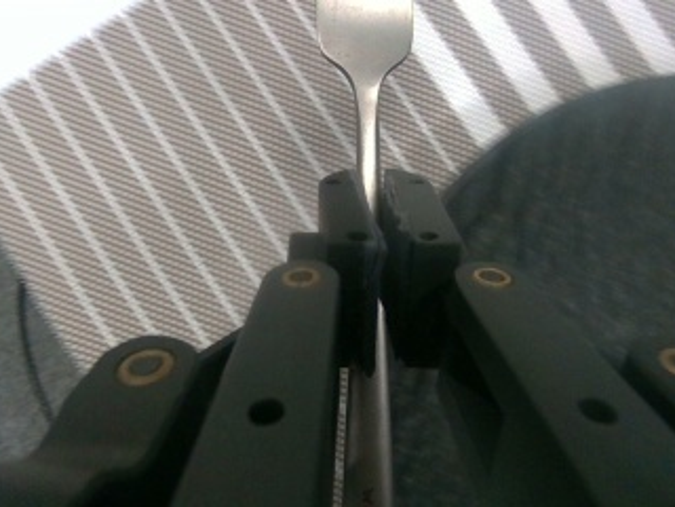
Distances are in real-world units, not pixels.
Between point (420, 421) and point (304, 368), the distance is 9.1 centimeters.
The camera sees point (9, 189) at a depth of 14.3 centimeters.
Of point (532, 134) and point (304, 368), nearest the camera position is point (304, 368).
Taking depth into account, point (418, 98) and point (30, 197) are 12.7 centimeters apart.
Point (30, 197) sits 14.3 centimeters from the camera.
